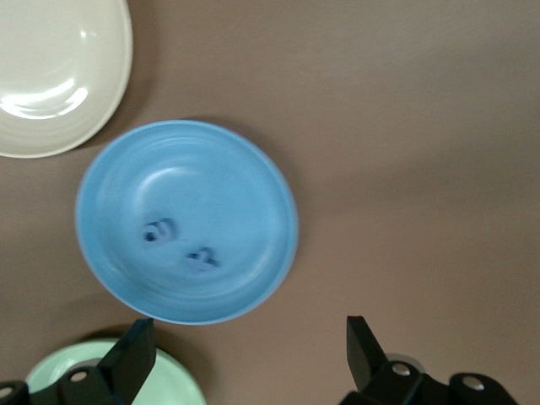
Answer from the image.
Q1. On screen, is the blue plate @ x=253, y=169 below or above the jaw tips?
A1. above

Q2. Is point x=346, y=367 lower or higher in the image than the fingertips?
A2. lower

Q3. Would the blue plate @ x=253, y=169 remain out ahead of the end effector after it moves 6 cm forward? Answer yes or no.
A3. yes

